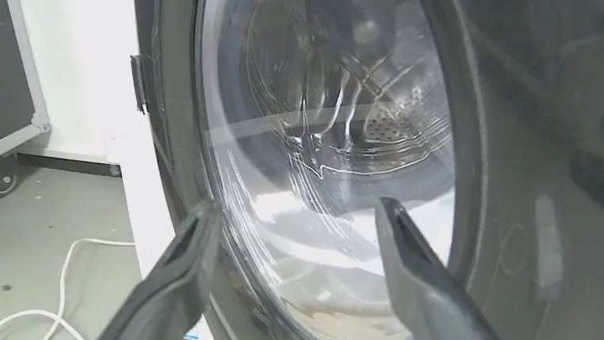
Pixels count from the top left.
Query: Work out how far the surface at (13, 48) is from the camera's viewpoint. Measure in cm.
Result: 102.7 centimetres
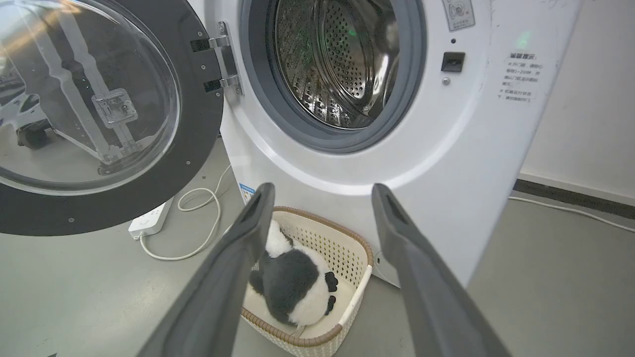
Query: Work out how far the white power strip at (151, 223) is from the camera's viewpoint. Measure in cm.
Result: 78.5 centimetres
